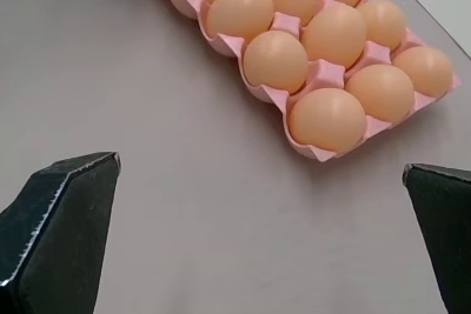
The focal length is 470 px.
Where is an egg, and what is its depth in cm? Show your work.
Location: (327, 118)
Opposite edges: (291, 109), (366, 128)
Size in pixels = sqrt((366 - 291)**2 + (128 - 109)**2) = 77 px
Real size ~ 4.2 cm
Distance = focal length * real size / size in pixels = 470 * 4.2 / 77 = 25.6 cm
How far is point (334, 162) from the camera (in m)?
0.282
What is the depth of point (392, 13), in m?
0.314
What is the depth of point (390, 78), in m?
0.276
